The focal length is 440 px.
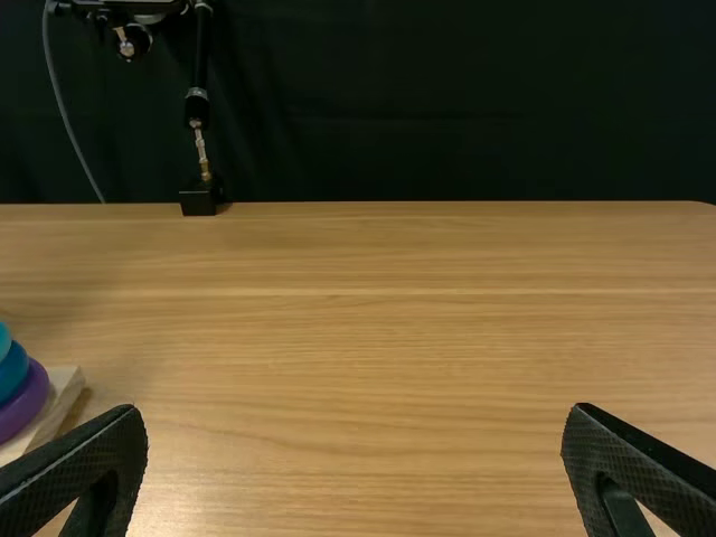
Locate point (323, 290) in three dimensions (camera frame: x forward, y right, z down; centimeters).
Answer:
(42.5, -2.6, 1.9)

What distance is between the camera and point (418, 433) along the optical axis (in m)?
0.279

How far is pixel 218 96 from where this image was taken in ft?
2.172

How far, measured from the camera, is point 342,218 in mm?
572

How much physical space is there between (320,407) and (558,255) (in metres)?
0.325

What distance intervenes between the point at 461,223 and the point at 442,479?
0.361m

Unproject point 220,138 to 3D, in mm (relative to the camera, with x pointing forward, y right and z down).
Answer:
(694, -208, -212)

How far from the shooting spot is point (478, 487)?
9.67 inches

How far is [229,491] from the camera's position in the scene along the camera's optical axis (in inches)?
9.71

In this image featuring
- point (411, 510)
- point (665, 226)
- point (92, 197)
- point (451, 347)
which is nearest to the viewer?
point (411, 510)

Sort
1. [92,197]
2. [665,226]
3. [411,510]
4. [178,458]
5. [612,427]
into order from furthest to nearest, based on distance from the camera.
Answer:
[92,197]
[665,226]
[178,458]
[411,510]
[612,427]

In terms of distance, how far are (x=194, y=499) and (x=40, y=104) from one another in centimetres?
70.7

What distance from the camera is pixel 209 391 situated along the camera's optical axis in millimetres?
315

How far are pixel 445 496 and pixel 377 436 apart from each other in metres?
0.054

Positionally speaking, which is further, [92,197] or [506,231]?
[92,197]

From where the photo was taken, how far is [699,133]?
64.9cm

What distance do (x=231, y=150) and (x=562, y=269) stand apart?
52.2cm

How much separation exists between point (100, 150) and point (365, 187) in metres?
0.439

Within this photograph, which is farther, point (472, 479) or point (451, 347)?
point (451, 347)

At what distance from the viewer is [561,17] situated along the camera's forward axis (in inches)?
22.97

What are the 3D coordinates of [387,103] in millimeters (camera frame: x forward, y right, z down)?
(653, 55, -252)

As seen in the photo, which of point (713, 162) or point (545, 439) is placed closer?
point (545, 439)

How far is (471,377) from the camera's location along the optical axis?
0.320 metres
